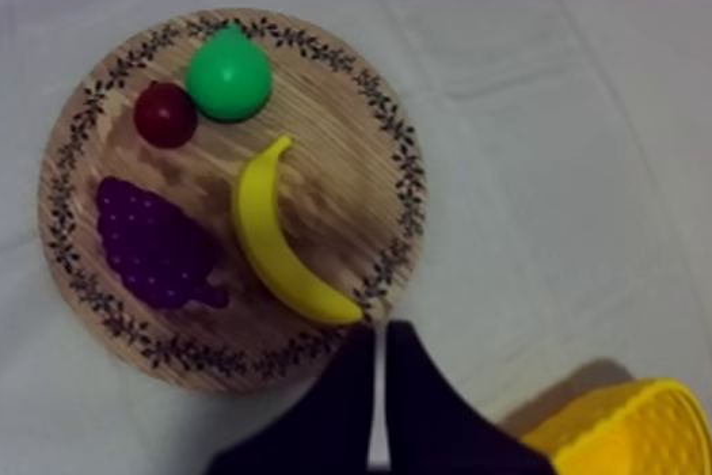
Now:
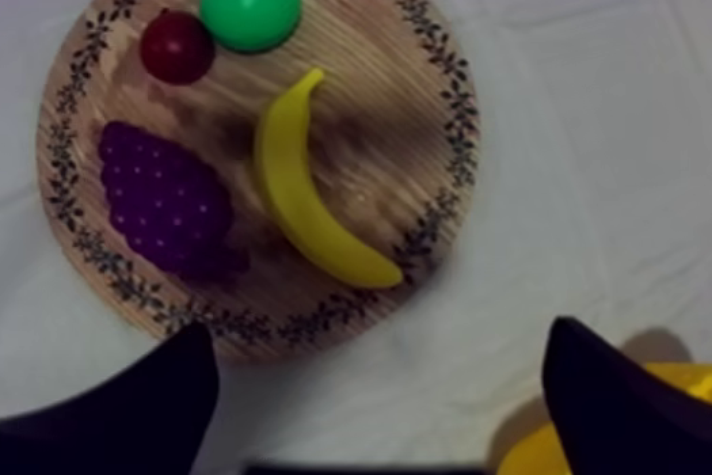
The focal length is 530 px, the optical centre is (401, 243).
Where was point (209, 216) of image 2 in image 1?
[193, 261]
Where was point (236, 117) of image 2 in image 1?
[215, 178]
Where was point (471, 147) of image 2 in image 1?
[419, 202]
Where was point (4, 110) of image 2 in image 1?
[8, 164]
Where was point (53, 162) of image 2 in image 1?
[53, 211]
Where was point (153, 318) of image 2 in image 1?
[141, 353]
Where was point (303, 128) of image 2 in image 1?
[273, 186]
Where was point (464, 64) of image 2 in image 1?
[411, 131]
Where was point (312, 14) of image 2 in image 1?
[280, 89]
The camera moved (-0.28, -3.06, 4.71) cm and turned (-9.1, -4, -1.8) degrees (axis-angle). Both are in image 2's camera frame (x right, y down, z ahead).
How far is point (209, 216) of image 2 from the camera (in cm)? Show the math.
In image 1: (193, 261)
Lens distortion: too large to triangulate
Depth ~ 28.4 cm
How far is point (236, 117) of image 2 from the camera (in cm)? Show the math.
In image 1: (215, 178)
Lens distortion: too large to triangulate
Depth ~ 32.8 cm
